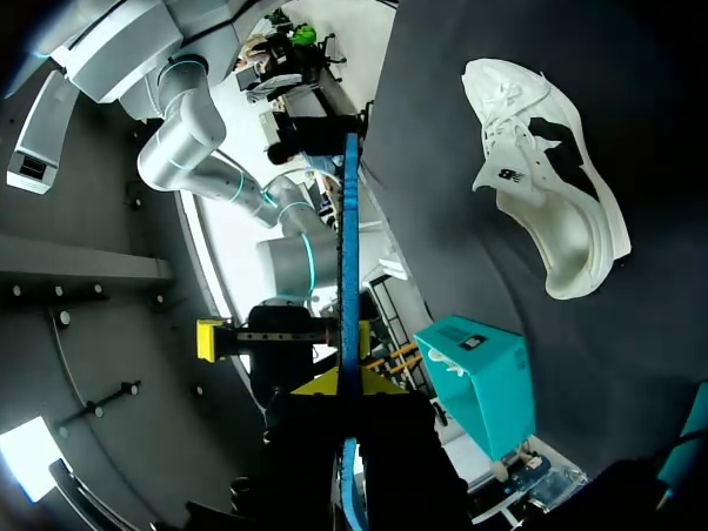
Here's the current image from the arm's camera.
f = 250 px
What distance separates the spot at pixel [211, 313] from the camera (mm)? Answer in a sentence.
The spot at pixel [211, 313] has a depth from the camera of 2785 millimetres.
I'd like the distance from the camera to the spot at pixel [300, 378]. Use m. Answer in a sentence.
Relative to the camera, the spot at pixel [300, 378] sits at a depth of 0.227 metres.
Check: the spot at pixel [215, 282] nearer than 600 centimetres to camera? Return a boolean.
True
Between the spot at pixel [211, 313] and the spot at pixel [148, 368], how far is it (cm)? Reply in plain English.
Straight-line distance, the spot at pixel [148, 368] to the spot at pixel [211, 313]: 114.2 centimetres.
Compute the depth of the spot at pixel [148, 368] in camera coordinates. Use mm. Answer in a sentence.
Relative to the camera, the spot at pixel [148, 368] sits at a depth of 1832 millimetres.
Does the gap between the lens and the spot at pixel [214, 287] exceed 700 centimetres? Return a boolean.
False
